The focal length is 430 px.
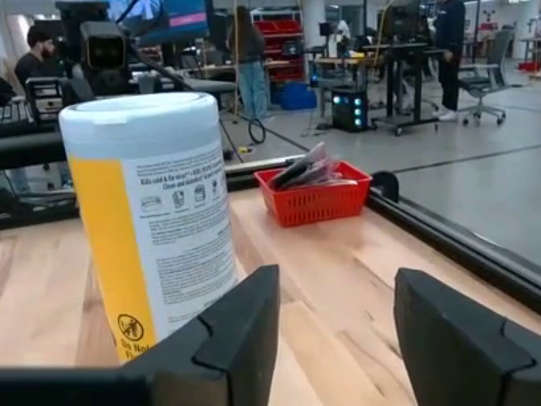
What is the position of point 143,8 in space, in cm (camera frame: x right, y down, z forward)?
(-31.7, -48.8, 110.6)

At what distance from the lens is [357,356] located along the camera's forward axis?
356 mm

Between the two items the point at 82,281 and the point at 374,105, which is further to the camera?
the point at 374,105

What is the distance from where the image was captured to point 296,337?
0.385 m

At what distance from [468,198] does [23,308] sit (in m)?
3.099

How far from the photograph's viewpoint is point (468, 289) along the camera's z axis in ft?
1.421

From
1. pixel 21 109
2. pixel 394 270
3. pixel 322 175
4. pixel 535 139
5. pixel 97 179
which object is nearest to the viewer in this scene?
pixel 97 179

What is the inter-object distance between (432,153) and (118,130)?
168.43 inches

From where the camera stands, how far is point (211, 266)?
30.6cm

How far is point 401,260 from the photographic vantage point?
0.501m

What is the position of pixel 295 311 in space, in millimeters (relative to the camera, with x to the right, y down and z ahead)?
(25, 107, 425)

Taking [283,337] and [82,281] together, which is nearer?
[283,337]

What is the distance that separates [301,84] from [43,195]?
17.631 ft

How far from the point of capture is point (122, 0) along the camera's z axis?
1.154 meters

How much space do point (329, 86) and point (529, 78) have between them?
288.8 centimetres

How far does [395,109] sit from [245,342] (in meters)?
5.587

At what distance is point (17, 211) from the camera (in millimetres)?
691

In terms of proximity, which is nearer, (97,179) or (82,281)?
(97,179)

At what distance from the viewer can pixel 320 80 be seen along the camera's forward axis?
18.049ft

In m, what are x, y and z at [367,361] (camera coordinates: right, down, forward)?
(0.081, 0.131, 0.350)

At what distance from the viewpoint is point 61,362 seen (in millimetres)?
379

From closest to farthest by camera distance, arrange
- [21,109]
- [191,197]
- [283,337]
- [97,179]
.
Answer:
[97,179], [191,197], [283,337], [21,109]

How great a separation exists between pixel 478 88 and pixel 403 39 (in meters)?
1.029
